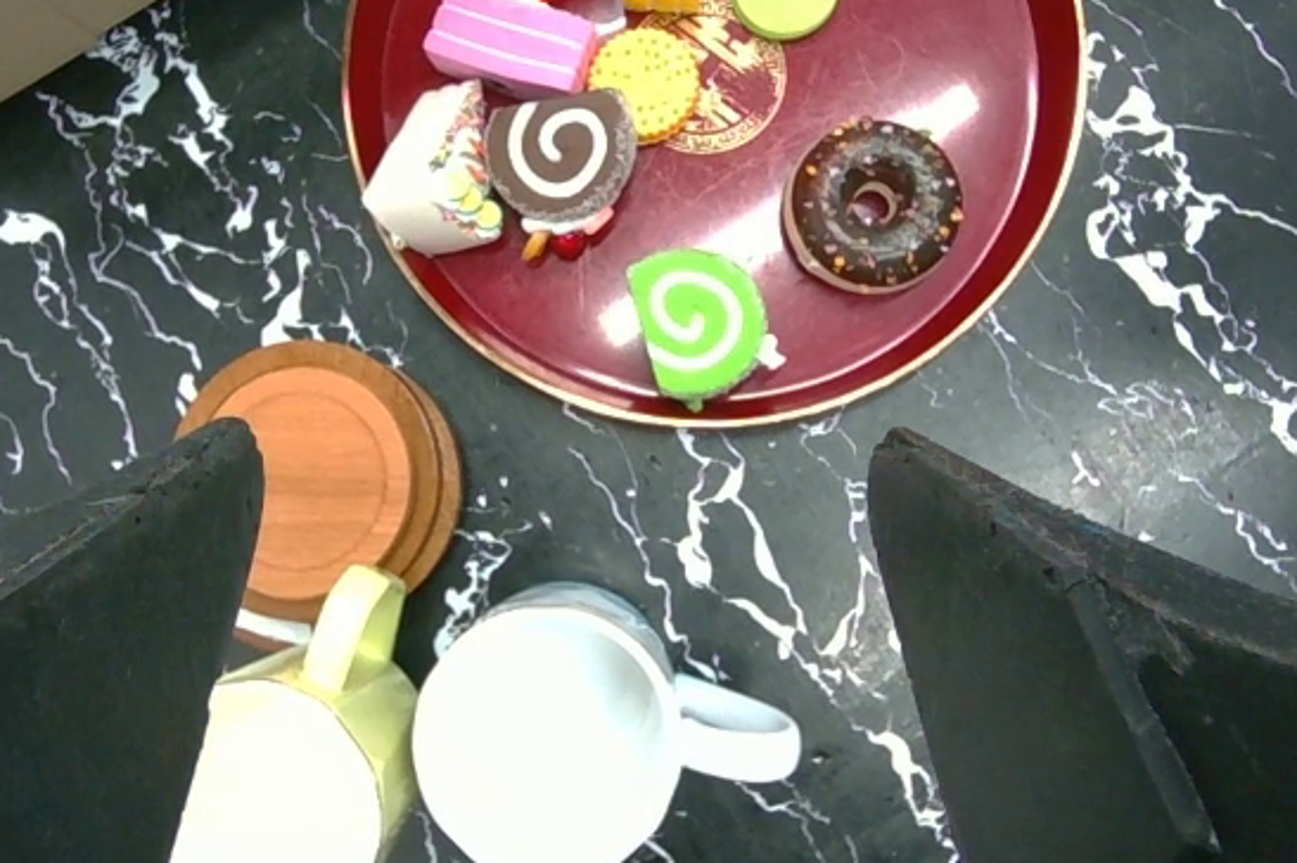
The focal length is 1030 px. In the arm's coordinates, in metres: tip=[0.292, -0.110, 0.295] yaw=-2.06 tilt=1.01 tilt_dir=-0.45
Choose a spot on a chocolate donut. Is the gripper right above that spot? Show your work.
Chocolate donut: at (871, 250)
Spot straight below the gripper: (613, 453)
Gap right in the picture ≈ 0.100 m
Gap up in the picture ≈ 0.077 m
Picture right, in the arm's axes = (cos(yaw), sin(yaw)) = (cos(-2.06), sin(-2.06)) = (-0.470, -0.883)
Picture up, in the arm's axes = (-sin(yaw), cos(yaw)) = (0.883, -0.470)
Move = gap right · picture right + gap up · picture up = 0.100 · (-0.470, -0.883) + 0.077 · (0.883, -0.470) = (0.021, -0.124) m
Goal = tip + move = (0.292, -0.110) + (0.021, -0.124) = (0.313, -0.234) m
Length of the move = √(0.021² + (-0.124)²) = 0.126 m
Lined up (within 0.02 m)? 0.126 ≥ 0.02, so no
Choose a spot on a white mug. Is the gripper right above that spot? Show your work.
White mug: at (563, 726)
Spot straight below the gripper: (613, 453)
Gap right in the picture ≈ -0.015 m
Gap up in the picture ≈ -0.092 m
Picture right, in the arm's axes = (cos(yaw), sin(yaw)) = (cos(-2.06), sin(-2.06)) = (-0.470, -0.883)
Picture up, in the arm's axes = (-sin(yaw), cos(yaw)) = (0.883, -0.470)
Move = gap right · picture right + gap up · picture up = -0.015 · (-0.470, -0.883) + (-0.092) · (0.883, -0.470) = (-0.074, 0.056) m
Goal = tip + move = (0.292, -0.110) + (-0.074, 0.056) = (0.218, -0.054) m
Length of the move = √((-0.074)² + 0.056²) = 0.093 m
Lined up (within 0.02 m)? 0.093 ≥ 0.02, so no
